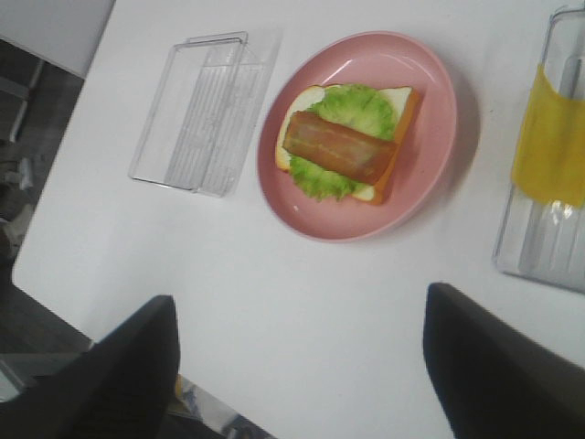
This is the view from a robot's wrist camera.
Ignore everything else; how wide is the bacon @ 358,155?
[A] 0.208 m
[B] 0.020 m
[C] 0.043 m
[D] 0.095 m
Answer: C
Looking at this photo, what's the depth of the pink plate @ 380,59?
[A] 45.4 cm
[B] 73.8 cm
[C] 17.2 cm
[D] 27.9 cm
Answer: A
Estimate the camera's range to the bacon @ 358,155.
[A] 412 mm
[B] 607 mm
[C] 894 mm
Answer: A
